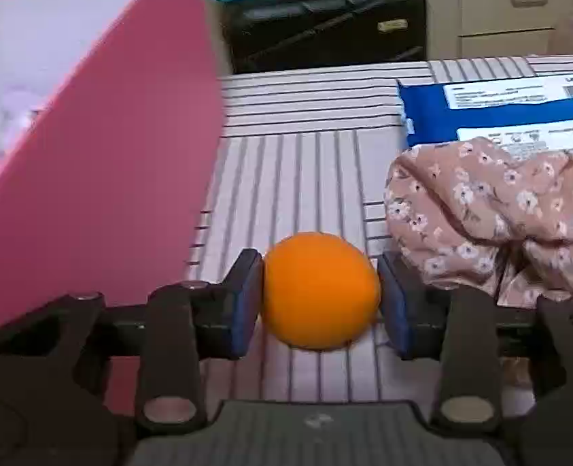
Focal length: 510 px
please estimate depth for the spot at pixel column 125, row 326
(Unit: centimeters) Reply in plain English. Seen from the camera, the spot at pixel column 125, row 326 lies at a depth of 9.8 centimeters.
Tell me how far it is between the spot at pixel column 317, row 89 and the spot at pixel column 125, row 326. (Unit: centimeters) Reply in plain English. Measured in 3D, the distance from the spot at pixel column 317, row 89 to the spot at pixel column 125, row 326 is 24.7 centimeters.
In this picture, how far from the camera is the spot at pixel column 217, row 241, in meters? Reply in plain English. The camera is separated from the spot at pixel column 217, row 241 by 0.231 meters.
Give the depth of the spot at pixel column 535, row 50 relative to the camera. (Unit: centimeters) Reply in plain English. Relative to the camera, the spot at pixel column 535, row 50 sits at a depth of 108.8 centimeters.
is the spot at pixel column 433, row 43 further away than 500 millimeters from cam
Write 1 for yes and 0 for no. 1
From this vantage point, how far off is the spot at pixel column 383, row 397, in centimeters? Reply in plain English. The estimated depth of the spot at pixel column 383, row 397 from the camera is 16.7 centimeters.
